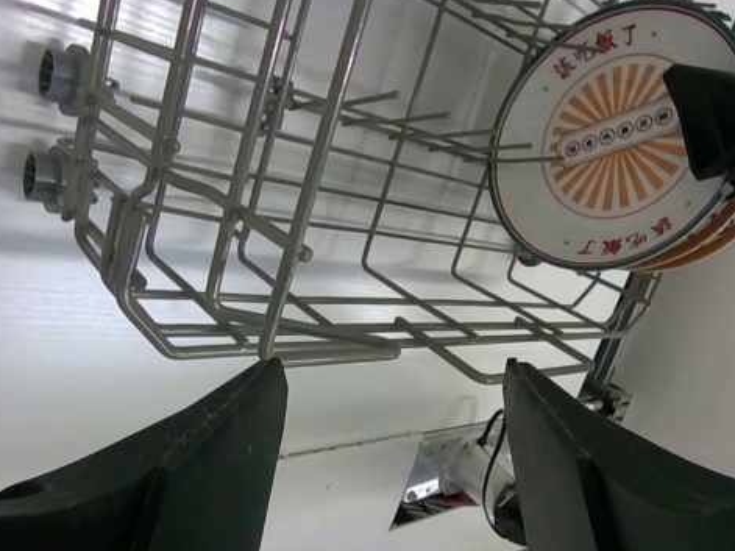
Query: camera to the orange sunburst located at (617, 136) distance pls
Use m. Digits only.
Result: 0.446
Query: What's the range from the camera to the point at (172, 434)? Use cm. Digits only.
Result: 9.7
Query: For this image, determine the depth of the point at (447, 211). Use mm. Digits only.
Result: 558
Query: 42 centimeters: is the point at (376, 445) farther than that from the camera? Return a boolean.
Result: True
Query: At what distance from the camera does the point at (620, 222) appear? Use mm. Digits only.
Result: 442
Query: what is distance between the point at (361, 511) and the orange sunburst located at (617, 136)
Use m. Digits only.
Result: 0.463
